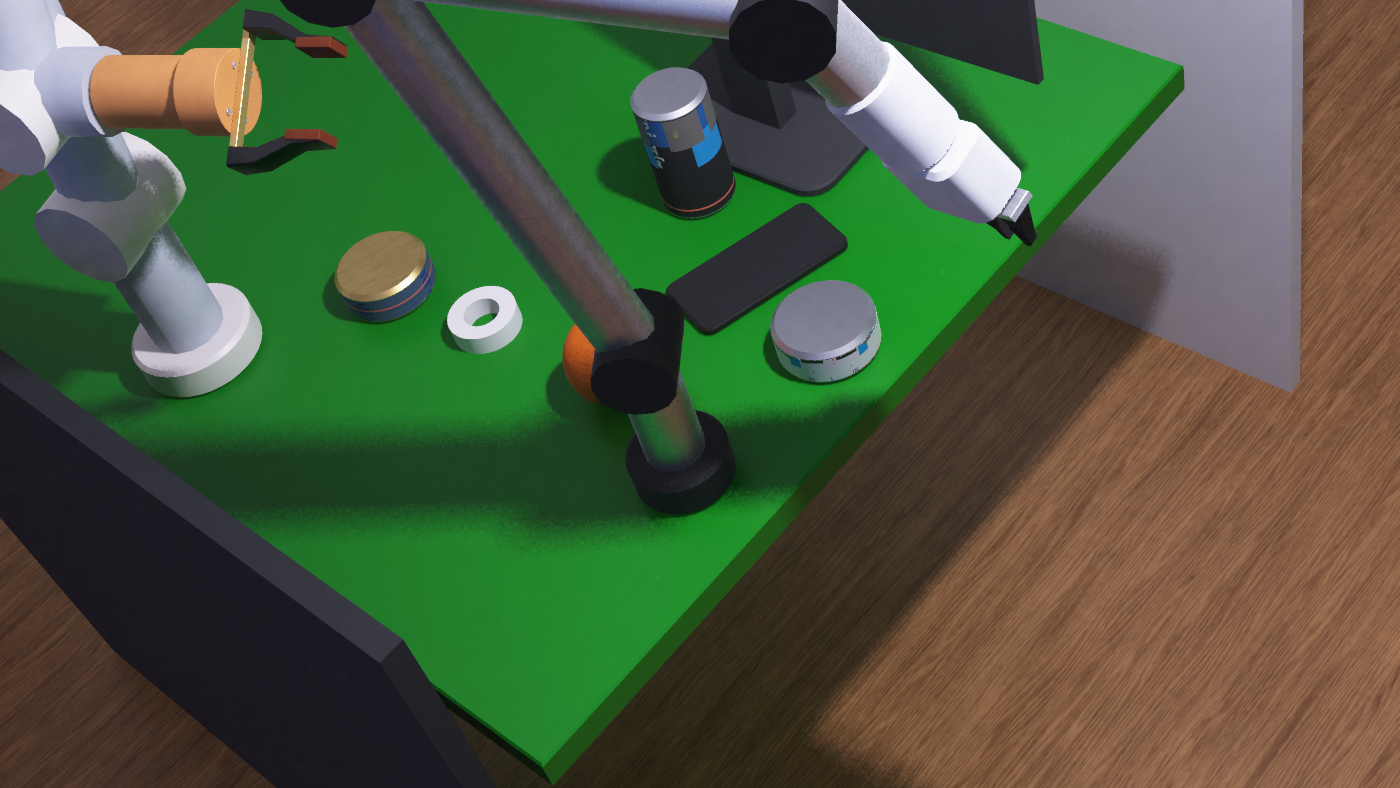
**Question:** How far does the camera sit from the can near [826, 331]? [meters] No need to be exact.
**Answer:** Looks like 1.5m.

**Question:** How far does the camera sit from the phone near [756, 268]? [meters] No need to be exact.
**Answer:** Looks like 1.6m.

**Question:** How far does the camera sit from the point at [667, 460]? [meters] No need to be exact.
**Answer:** Looks like 1.4m.

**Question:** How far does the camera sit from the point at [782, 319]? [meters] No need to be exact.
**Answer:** Looks like 1.5m.

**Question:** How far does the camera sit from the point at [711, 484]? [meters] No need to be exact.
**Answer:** Looks like 1.4m.

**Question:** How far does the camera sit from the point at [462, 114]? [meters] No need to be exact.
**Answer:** Looks like 1.2m.

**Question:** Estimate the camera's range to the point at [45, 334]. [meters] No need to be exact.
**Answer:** Its depth is about 1.7m.

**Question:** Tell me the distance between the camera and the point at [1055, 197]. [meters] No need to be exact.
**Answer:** Roughly 1.6m from the viewpoint.

